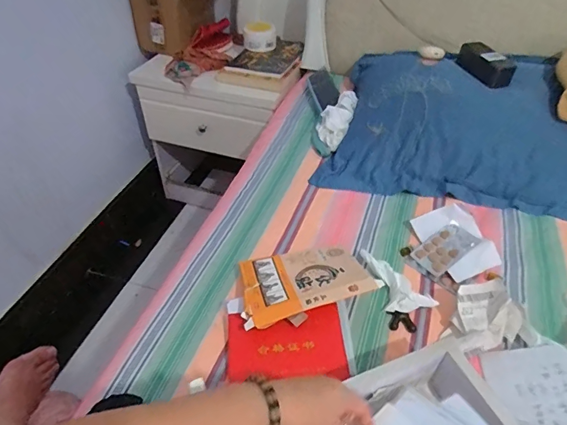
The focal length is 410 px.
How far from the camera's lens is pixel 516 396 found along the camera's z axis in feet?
1.716

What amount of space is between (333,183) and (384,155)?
117 mm

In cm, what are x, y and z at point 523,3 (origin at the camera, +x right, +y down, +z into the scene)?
(53.3, -46.5, 91.1)

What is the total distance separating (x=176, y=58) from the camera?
44.68 inches

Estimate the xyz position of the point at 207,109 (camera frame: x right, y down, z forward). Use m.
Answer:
(-0.209, -0.282, 1.123)

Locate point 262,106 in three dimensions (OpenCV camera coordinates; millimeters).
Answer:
(-59, -297, 1144)

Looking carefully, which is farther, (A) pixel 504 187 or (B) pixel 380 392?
(A) pixel 504 187

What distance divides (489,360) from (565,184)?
1.378 ft

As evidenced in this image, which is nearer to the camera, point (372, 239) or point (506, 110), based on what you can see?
point (372, 239)

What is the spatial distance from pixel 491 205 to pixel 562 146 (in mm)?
180

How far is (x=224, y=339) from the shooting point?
581 millimetres

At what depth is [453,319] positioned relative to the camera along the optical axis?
1.927 ft

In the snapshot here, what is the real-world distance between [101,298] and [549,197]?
1.207 meters

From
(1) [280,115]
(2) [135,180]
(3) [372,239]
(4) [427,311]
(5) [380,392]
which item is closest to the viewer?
(5) [380,392]

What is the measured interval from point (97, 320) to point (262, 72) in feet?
2.705

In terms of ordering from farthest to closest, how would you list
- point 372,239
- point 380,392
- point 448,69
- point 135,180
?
1. point 135,180
2. point 448,69
3. point 372,239
4. point 380,392

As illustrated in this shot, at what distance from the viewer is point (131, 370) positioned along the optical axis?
56.7 cm

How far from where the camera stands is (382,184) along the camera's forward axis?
2.709ft

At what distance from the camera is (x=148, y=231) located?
145.8cm

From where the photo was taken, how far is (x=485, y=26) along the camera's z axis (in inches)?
37.89

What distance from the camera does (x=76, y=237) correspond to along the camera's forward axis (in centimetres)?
118.4

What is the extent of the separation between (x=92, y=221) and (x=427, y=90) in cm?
99.4

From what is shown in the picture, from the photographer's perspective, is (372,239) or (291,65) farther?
(291,65)
